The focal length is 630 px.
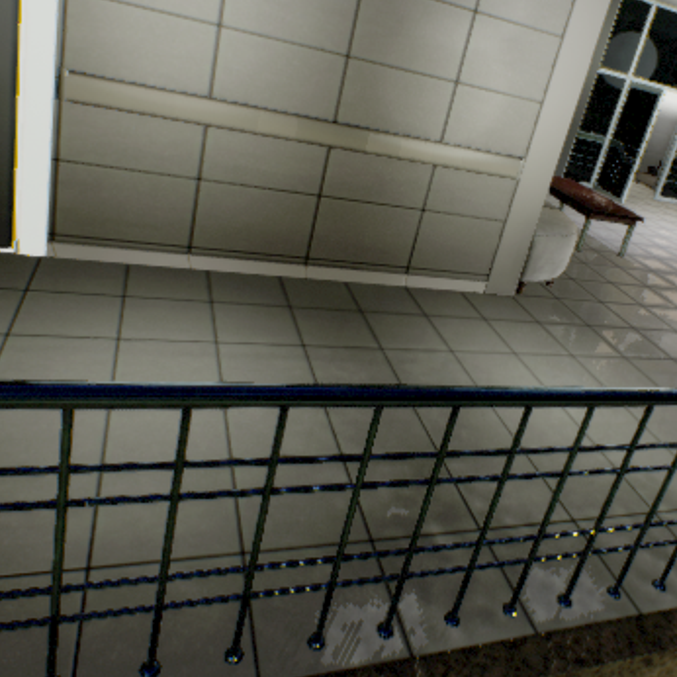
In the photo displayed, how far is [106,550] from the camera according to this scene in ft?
7.90

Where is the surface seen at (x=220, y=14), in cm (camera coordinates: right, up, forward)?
(-70, 197, 372)

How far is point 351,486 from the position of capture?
1.90 metres

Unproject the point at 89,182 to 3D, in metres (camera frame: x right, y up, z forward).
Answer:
(-1.52, 1.00, 4.09)

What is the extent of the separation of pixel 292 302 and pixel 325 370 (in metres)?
0.84

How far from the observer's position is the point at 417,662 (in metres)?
2.20

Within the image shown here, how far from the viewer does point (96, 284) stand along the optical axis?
13.3 feet

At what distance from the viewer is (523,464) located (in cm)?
322

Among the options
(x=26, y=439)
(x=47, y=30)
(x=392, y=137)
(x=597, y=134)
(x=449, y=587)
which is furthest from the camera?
(x=597, y=134)

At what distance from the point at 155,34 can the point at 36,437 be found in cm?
237

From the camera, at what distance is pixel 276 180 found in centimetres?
433

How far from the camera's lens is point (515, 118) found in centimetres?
445

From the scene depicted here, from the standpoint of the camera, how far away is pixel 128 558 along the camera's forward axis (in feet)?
7.86

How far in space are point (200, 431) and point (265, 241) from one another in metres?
1.88

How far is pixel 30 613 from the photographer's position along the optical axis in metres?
2.18

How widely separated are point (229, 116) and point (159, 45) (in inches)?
21.9

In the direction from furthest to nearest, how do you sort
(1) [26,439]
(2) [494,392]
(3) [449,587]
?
(1) [26,439] > (3) [449,587] > (2) [494,392]

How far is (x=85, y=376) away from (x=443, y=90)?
2899 mm

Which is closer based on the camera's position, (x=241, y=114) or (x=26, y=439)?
(x=26, y=439)

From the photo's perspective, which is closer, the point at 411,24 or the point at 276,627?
the point at 276,627

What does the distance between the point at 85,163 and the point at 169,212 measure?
0.57 m

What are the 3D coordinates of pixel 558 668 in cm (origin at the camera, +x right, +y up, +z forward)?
(79, -114, 225)

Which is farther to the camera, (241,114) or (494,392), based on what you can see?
(241,114)
